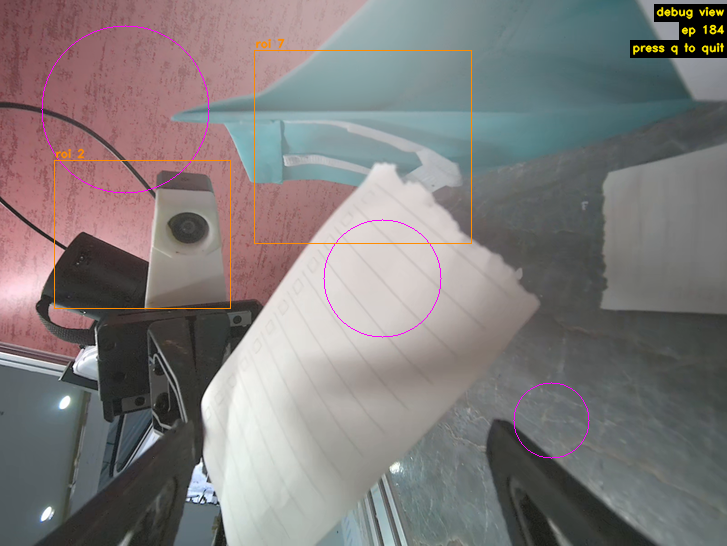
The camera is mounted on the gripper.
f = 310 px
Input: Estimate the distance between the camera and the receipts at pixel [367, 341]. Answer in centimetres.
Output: Around 10 cm.
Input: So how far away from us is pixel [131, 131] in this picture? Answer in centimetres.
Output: Around 62 cm.
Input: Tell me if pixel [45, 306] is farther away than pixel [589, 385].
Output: Yes.
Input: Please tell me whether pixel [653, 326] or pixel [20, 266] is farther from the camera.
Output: Pixel [20, 266].
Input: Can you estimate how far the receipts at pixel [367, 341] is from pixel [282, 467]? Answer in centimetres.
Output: Around 5 cm.
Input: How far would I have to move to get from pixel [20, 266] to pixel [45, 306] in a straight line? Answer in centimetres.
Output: Around 68 cm.
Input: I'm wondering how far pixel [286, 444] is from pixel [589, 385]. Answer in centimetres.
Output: Around 16 cm.
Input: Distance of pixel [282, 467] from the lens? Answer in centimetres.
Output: Around 10 cm.
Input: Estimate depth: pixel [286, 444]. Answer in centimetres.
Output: Around 11 cm.
